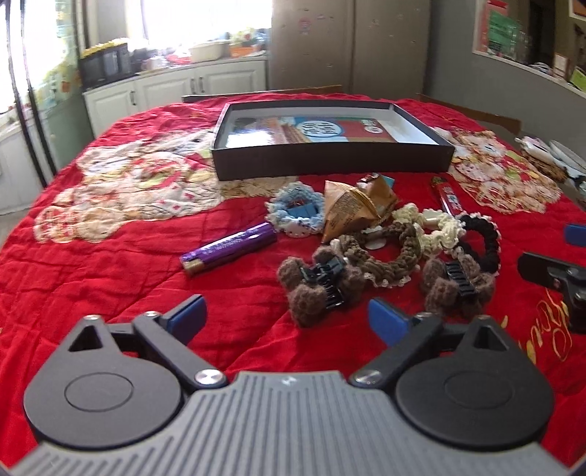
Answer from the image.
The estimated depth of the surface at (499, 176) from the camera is 341 mm.
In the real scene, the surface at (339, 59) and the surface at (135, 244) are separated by 1432 mm, point to point.
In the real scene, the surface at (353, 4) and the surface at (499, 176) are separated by 1290 mm, point to point.
